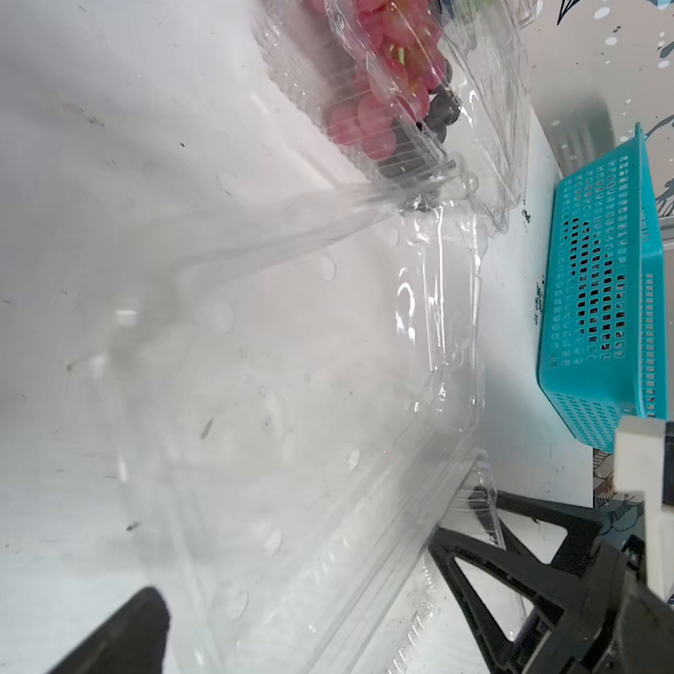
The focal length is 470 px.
How far past the fingertips, in the pointing direction, is the turquoise basket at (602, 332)?
Answer:
Approximately 36.2 centimeters
Figure out whether the turquoise basket lies left or right of the hand.
Answer:
Right
